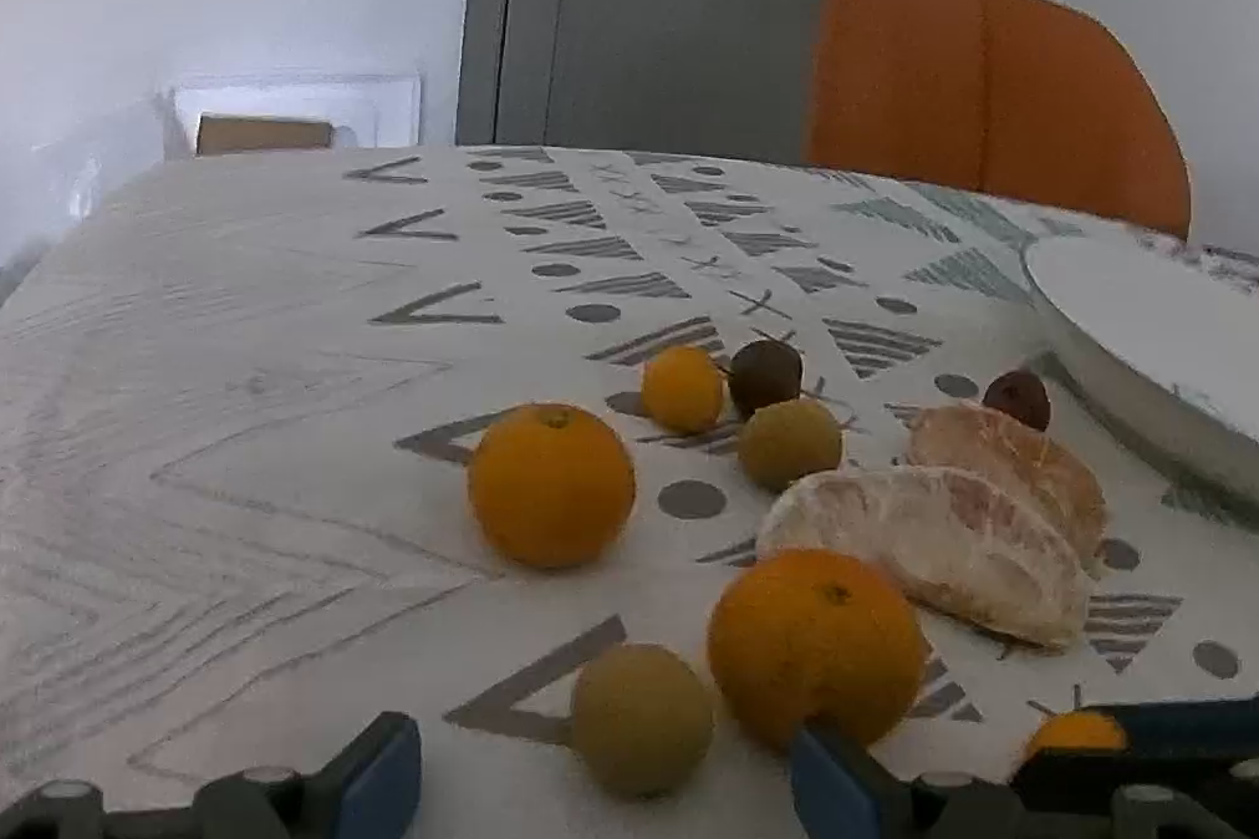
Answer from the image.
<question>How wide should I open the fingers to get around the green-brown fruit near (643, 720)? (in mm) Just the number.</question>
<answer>26</answer>
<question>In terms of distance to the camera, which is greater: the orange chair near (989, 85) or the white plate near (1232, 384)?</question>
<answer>orange chair</answer>
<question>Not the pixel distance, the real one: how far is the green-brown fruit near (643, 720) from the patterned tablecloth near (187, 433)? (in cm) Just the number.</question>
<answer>15.4</answer>
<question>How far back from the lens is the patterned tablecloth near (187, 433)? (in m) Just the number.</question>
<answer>0.234</answer>
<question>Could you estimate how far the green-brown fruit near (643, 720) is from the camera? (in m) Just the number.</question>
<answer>0.159</answer>
